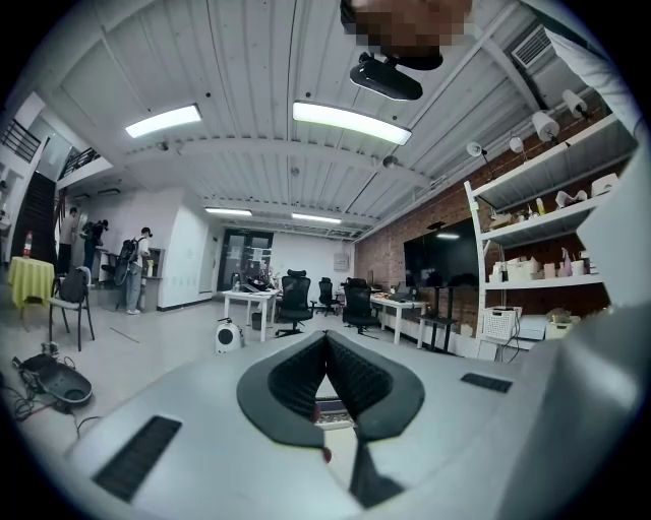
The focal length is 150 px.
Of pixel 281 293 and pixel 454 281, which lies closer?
pixel 454 281

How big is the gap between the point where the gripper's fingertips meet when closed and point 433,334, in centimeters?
230.9

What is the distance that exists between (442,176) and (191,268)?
580.7cm

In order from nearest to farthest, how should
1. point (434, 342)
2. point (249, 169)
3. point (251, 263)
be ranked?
point (434, 342) → point (249, 169) → point (251, 263)

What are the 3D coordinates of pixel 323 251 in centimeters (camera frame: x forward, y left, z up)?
(523.7, -0.9, 19.8)

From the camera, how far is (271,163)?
232.4cm

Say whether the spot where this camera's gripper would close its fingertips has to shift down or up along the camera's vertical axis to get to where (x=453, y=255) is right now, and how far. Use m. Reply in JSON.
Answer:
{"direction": "up", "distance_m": 0.072}

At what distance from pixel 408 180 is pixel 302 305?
2.77m

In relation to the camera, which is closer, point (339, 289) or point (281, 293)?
point (281, 293)

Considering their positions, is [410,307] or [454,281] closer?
[454,281]

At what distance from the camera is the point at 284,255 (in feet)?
16.55

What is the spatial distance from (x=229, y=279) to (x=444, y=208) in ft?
20.05

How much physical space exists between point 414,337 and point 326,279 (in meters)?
3.29

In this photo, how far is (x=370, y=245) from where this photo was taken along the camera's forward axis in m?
4.44

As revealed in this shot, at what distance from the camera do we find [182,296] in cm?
295.5

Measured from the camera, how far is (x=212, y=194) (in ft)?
10.55

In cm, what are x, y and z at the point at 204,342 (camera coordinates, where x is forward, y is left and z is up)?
(166.5, 166.8, -121.0)

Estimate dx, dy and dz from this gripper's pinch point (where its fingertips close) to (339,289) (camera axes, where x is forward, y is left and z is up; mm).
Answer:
(5061, -526, -1083)

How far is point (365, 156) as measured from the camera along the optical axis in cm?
201.5

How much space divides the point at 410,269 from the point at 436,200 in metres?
1.29

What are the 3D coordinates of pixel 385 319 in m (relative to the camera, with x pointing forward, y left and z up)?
(3.216, -1.400, -1.430)

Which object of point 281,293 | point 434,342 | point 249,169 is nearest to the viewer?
point 434,342

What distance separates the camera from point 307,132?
171.4cm

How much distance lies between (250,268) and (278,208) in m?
2.42

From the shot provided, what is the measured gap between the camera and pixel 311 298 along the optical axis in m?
5.09

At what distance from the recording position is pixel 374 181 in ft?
8.73

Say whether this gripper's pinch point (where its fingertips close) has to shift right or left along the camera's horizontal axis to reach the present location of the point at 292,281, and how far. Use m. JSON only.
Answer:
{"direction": "left", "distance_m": 0.567}
